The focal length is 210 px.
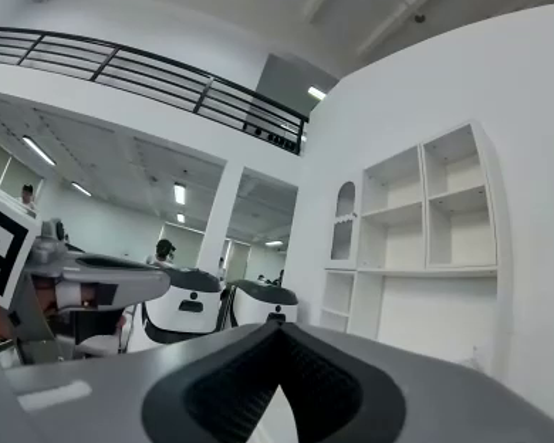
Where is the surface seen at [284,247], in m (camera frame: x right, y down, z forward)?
(0.233, 0.792, 6.400)

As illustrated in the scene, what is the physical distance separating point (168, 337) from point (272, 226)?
427.1cm

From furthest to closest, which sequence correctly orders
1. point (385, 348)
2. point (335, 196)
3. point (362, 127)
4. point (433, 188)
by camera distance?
point (362, 127), point (335, 196), point (433, 188), point (385, 348)

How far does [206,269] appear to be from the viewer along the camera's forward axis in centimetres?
212.2

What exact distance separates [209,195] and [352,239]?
3.255 metres

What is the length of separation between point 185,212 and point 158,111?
3411 mm

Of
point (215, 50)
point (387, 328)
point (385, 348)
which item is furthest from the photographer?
point (215, 50)

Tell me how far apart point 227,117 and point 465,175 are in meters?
2.722

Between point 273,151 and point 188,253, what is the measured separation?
4.847 meters

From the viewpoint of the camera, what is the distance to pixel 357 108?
1.928 m

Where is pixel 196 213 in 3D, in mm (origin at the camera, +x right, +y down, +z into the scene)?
(-1979, -191, 5103)

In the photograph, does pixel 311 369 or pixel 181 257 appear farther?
pixel 181 257

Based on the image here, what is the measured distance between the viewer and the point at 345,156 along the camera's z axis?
1.913m

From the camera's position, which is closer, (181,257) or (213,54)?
(213,54)

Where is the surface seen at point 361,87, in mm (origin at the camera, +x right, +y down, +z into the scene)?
(882, -1410, 1938)

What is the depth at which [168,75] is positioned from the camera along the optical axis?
2395 mm

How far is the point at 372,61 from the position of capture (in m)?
3.723

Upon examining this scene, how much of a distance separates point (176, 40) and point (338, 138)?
309.3 centimetres

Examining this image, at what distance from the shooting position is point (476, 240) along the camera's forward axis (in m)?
0.760

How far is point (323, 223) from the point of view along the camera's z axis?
197.2 centimetres

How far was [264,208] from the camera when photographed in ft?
13.810

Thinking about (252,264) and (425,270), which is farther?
(252,264)

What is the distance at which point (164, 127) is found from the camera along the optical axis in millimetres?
2121
